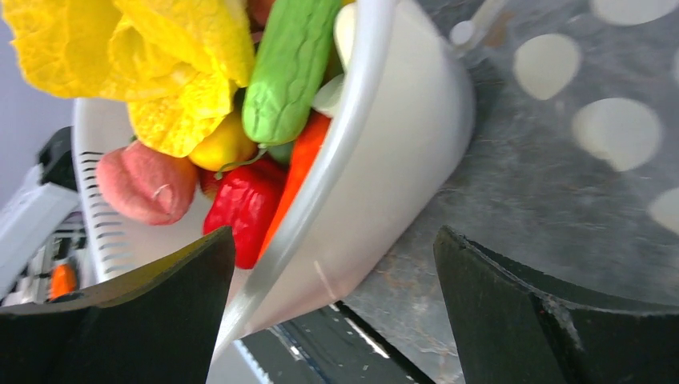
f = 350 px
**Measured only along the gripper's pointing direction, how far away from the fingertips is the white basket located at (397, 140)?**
Approx. 1.6 inches.

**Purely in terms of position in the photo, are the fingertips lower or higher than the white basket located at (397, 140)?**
Lower.

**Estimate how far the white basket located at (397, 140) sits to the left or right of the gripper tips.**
1.2 inches to the right.

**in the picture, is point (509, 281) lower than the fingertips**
Yes.

